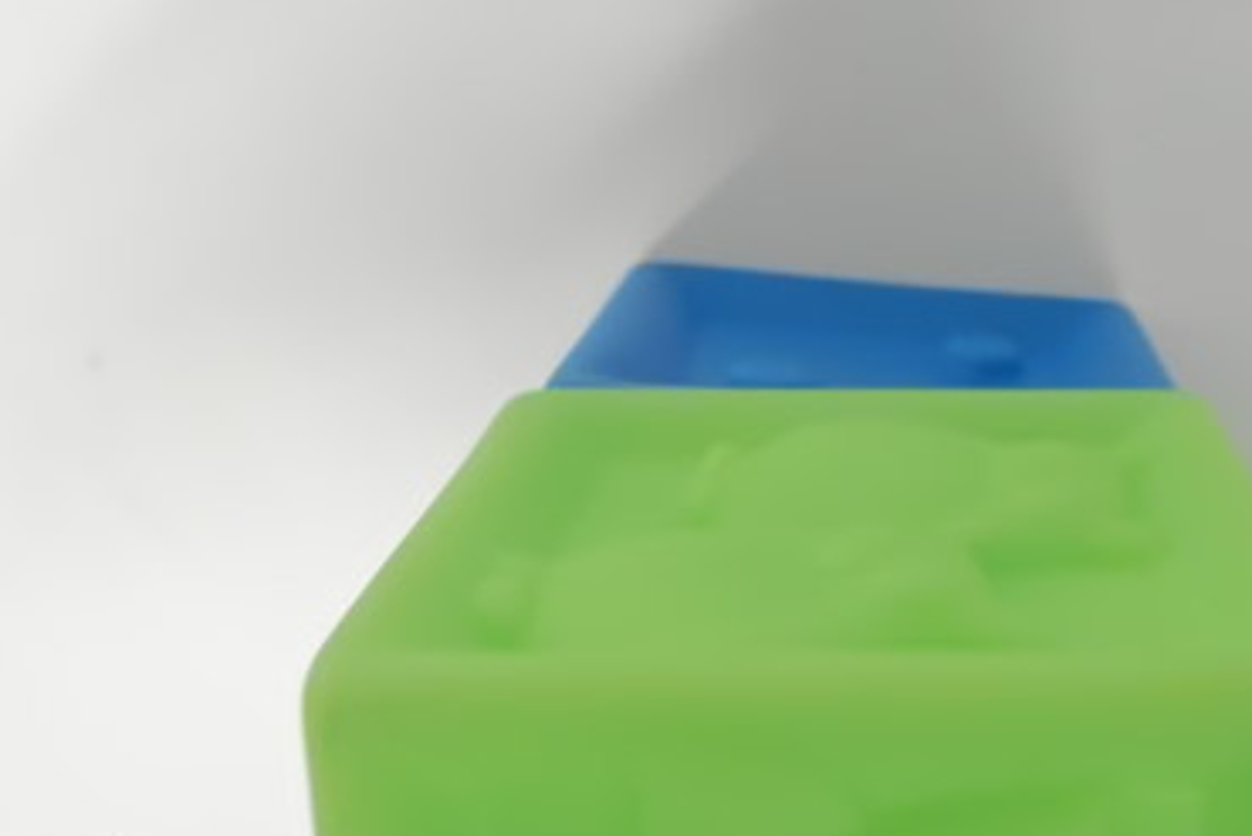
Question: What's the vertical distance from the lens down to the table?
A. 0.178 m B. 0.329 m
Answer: A. 0.178 m

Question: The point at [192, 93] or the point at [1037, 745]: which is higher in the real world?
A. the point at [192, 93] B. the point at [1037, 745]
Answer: B. the point at [1037, 745]

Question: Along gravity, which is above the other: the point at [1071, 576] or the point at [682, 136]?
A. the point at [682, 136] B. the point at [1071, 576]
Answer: B. the point at [1071, 576]

